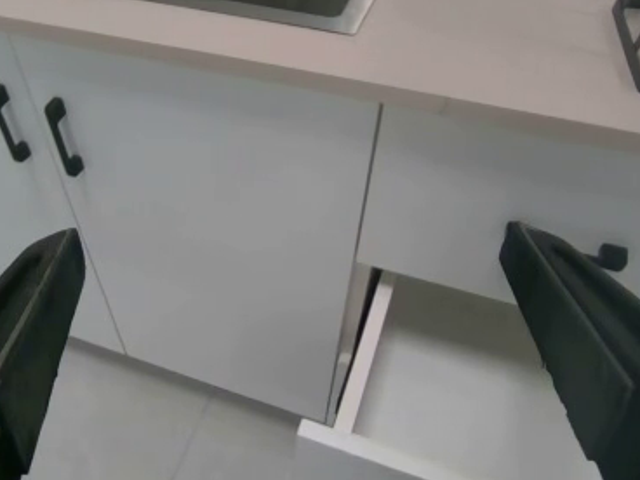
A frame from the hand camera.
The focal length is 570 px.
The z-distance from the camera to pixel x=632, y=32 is 0.533 meters.
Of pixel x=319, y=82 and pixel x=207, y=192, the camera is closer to pixel x=319, y=82.
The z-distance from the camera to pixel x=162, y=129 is 0.572 meters.
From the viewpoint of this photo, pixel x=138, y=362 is 1.076 meters away.
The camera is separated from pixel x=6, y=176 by 0.704 meters.
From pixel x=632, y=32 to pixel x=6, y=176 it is 0.692 meters.
